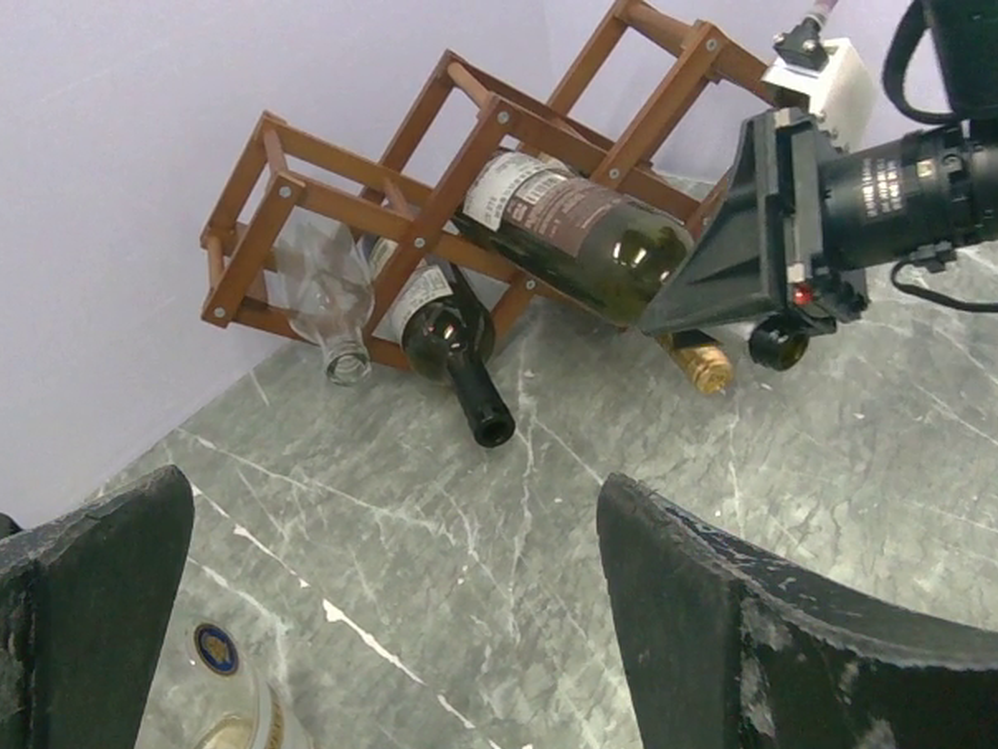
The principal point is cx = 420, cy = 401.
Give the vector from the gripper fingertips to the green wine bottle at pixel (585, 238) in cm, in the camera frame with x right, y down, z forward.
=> [10.8, -11.8, 29.2]
